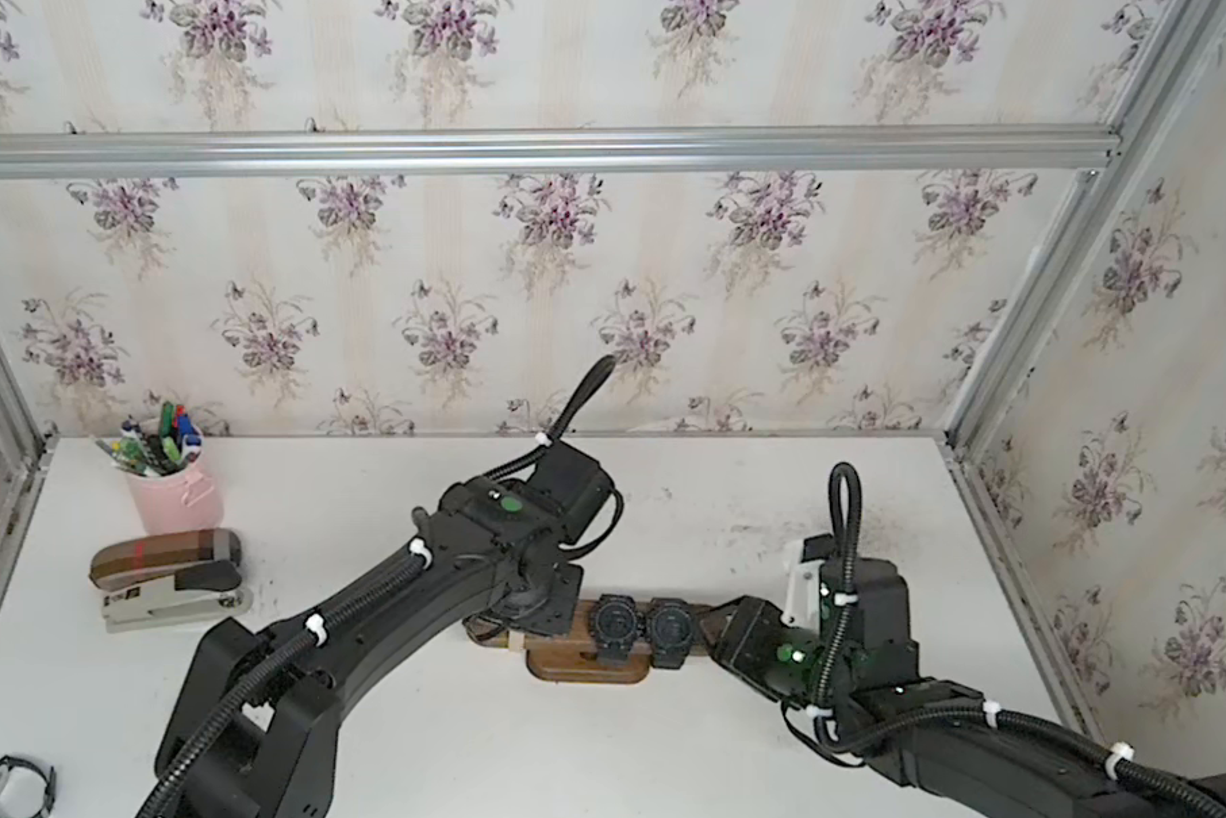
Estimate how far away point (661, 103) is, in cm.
96.3
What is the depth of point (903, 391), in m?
1.226
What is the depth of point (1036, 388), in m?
1.147
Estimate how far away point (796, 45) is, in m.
0.920
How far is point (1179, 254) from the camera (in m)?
0.922
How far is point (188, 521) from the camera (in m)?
1.095
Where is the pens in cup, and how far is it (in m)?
(164, 449), 1.034 m
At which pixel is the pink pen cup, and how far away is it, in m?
(184, 500), 1.047 m
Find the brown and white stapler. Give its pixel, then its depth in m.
(176, 578), 1.020 m
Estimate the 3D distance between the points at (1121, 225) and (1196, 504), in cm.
29.9
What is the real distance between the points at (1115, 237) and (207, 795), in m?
1.021
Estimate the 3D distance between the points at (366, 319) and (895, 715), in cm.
72.6
